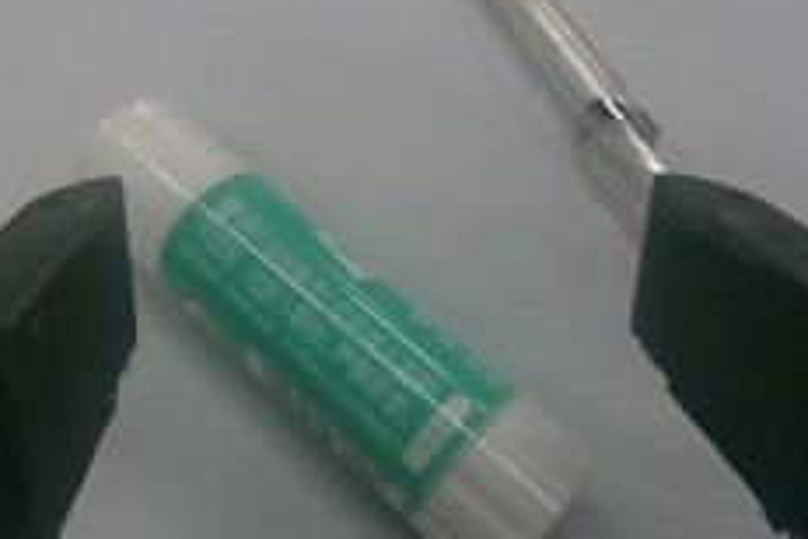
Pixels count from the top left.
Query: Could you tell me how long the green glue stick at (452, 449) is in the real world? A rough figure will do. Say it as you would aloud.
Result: ten centimetres
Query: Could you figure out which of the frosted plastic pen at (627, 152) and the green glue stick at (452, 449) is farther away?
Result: the frosted plastic pen
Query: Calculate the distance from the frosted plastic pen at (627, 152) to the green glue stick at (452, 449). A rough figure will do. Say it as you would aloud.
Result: eight centimetres
